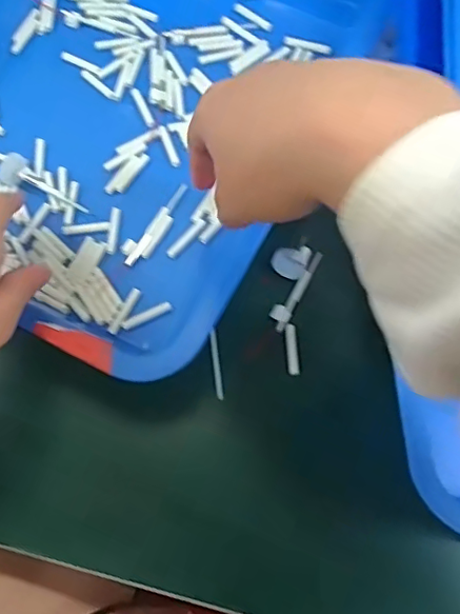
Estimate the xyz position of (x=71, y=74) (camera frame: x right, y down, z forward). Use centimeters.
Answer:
(-11.3, -16.4, 40.6)

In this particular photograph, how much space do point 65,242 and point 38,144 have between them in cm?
7.9

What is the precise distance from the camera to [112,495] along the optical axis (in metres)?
0.36

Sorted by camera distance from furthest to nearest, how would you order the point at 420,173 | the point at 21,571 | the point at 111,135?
the point at 21,571
the point at 111,135
the point at 420,173

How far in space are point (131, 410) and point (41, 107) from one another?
0.22 metres

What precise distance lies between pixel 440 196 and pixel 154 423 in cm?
25.8

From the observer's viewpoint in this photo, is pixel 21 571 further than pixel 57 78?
Yes

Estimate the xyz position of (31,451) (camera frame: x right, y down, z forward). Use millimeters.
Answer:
(-124, 90, 353)

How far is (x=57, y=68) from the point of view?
41.1cm

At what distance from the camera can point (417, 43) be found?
360 millimetres

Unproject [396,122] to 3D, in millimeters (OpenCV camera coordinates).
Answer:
(45, -50, 167)

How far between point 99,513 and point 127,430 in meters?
0.05

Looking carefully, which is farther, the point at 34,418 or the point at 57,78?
the point at 57,78

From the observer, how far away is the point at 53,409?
36.1cm

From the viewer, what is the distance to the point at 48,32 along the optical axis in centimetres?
42.1

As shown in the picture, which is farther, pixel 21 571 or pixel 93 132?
pixel 21 571

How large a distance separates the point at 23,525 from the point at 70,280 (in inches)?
5.90

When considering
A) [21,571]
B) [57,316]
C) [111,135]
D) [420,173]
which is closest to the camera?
[420,173]

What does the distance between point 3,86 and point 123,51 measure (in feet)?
0.29

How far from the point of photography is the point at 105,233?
0.36 metres

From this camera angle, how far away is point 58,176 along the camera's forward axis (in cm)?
37.7

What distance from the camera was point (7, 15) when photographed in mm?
415

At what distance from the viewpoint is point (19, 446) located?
35.2cm
